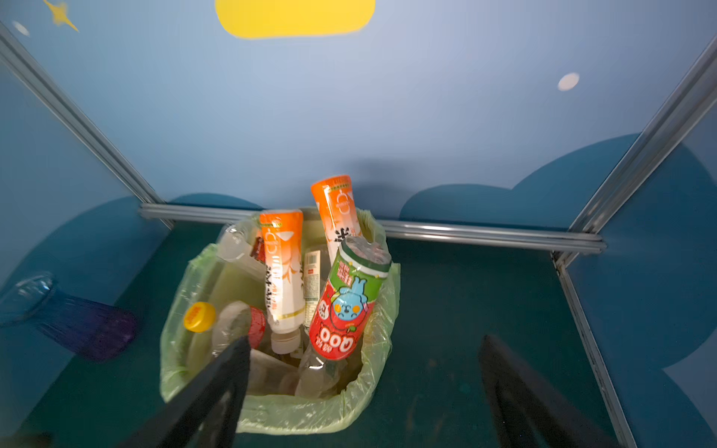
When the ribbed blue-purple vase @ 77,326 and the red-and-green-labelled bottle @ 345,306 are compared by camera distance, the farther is the ribbed blue-purple vase.
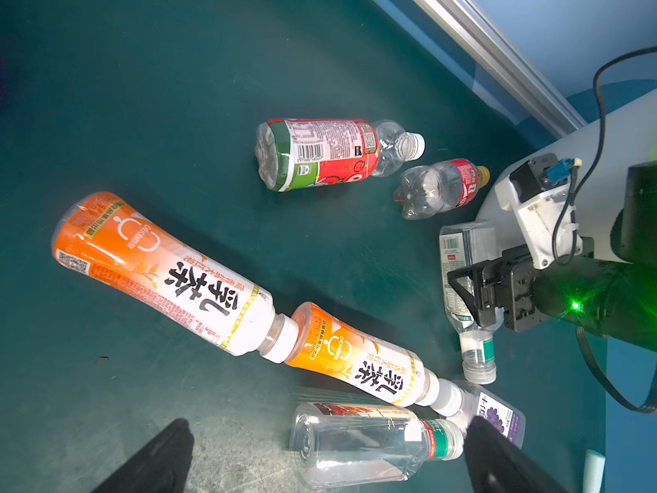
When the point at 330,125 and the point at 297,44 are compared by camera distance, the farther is the point at 297,44.
